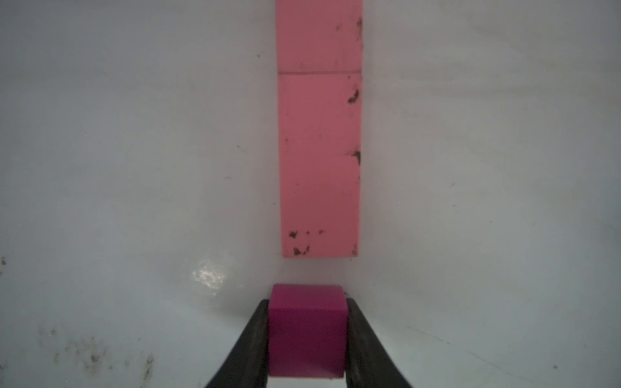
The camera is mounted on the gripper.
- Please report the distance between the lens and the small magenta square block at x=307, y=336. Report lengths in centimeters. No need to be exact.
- 8 centimeters, roughly.
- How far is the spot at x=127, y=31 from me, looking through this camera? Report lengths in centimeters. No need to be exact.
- The camera is 8 centimeters from the spot at x=127, y=31.
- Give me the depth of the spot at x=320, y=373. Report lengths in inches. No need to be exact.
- I'd say 3 inches.
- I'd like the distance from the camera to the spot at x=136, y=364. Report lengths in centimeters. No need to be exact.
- Its depth is about 10 centimeters.
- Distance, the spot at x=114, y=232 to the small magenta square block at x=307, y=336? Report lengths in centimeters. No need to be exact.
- Straight line: 9 centimeters.
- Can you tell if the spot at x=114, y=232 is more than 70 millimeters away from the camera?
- Yep
